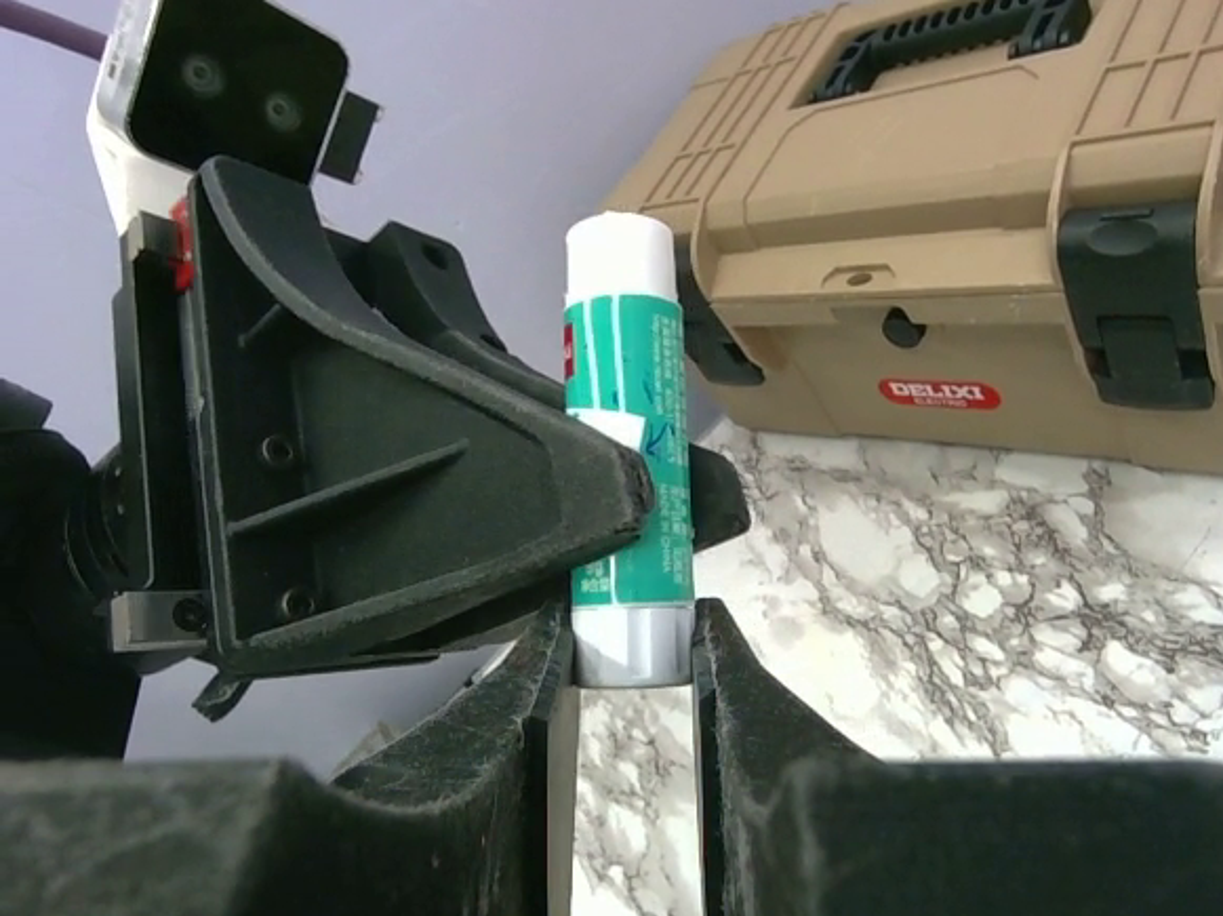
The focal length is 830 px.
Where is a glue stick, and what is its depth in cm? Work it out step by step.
Position in the image: (634, 599)
Edges: (621, 213), (635, 686)
Apparent size = sqrt((635 - 621)^2 + (686 - 213)^2) = 473 px
Actual size ≈ 7.3 cm
Distance from the camera = focal length * actual size / apparent size = 830 * 7.3 / 473 = 12.8 cm
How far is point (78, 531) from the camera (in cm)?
19.2
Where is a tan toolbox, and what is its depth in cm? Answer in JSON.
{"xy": [1045, 226], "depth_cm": 35.7}
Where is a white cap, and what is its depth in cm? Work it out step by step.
Position in the image: (619, 253)
Edges: (567, 259), (672, 255)
Apparent size = sqrt((672 - 567)^2 + (259 - 255)^2) = 105 px
Actual size ≈ 1.7 cm
Distance from the camera = focal length * actual size / apparent size = 830 * 1.7 / 105 = 13.4 cm
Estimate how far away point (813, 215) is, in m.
0.429
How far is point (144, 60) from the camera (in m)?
0.171
